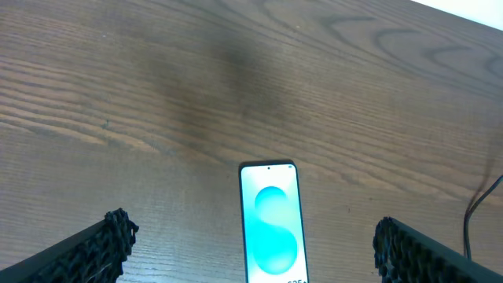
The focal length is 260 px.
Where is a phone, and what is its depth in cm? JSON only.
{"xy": [271, 211], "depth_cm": 31.2}
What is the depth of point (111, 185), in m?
0.28
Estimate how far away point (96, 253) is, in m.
0.08
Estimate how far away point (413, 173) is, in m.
0.38
